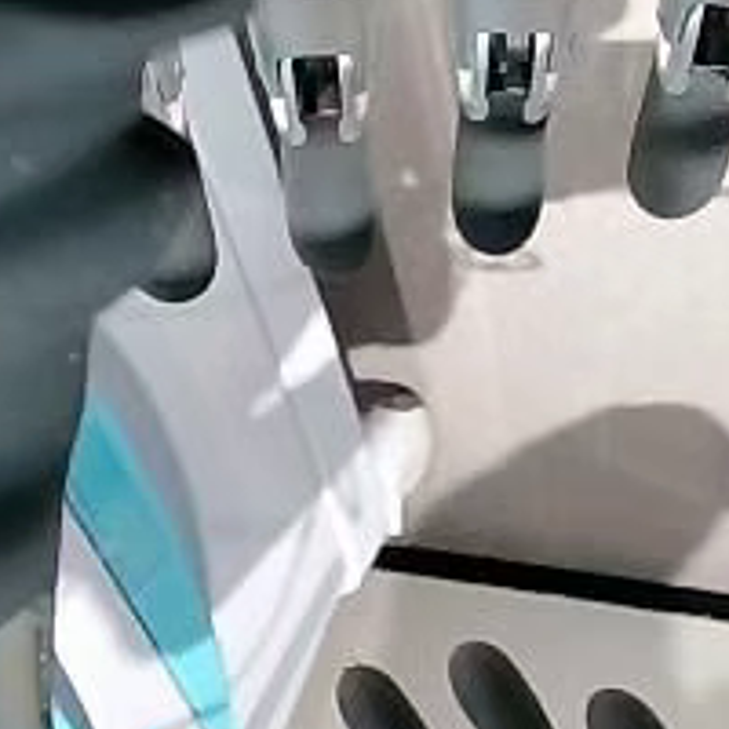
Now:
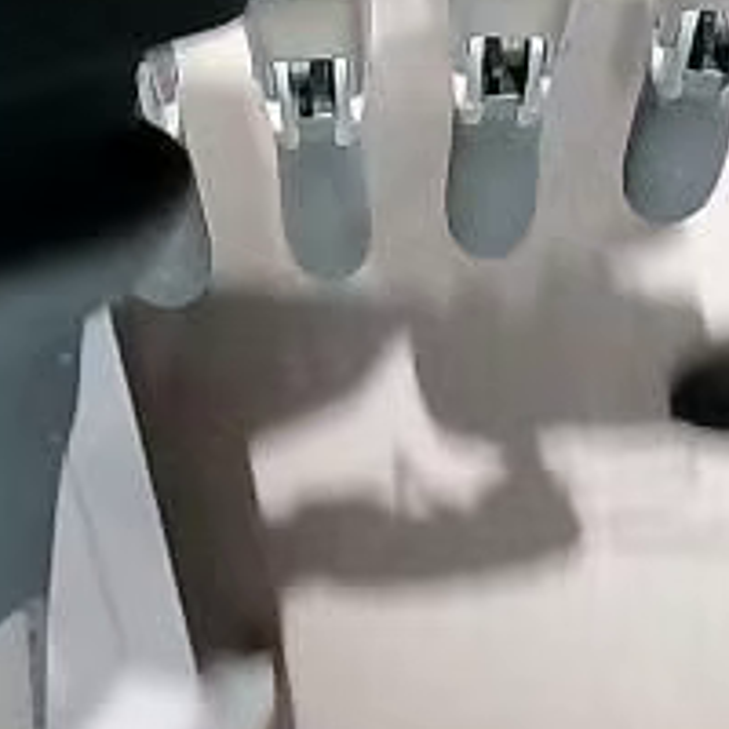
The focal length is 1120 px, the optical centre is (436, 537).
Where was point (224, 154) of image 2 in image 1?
out of view
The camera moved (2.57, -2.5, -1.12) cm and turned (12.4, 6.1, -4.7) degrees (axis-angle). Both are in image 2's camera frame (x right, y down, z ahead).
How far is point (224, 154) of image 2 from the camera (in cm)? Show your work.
Same point in image 1: out of view, so can't triangulate
Estimated depth ≈ 80.3 cm
